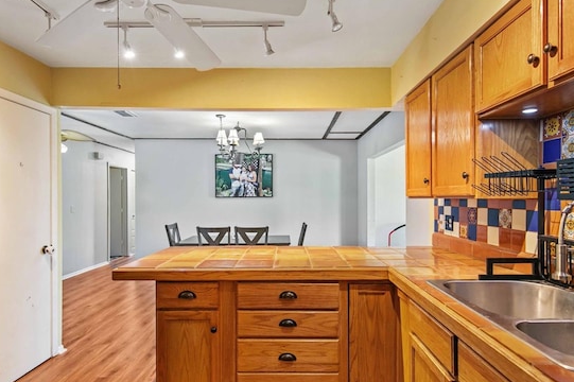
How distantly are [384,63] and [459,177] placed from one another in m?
1.38

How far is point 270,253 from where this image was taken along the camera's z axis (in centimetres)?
241

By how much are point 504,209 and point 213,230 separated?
114 inches

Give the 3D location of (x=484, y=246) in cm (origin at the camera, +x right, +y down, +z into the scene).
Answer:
(114, 32, 206)

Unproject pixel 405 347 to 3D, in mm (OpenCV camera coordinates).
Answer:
(596, 786, 1767)

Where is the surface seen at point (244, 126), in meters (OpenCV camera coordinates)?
(-0.63, -0.95, 5.32)

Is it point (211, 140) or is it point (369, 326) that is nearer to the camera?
point (369, 326)

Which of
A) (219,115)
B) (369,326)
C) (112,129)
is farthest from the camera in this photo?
(112,129)

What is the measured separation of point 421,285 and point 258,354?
3.17 ft

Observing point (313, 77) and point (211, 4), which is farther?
point (313, 77)

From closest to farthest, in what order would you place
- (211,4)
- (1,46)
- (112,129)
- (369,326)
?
(211,4) → (369,326) → (1,46) → (112,129)

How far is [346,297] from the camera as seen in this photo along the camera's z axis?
1925 millimetres

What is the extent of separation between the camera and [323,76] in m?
2.92

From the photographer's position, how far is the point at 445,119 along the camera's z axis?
199 centimetres

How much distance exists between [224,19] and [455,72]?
1.35 metres

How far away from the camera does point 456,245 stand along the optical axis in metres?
2.37

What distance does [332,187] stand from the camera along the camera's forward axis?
20.7ft

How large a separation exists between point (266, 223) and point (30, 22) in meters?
4.50

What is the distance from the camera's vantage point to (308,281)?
1.93 metres

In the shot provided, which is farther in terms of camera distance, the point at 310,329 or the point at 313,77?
the point at 313,77

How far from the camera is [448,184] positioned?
195cm

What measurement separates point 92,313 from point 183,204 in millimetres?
2562

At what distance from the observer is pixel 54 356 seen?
2823 mm
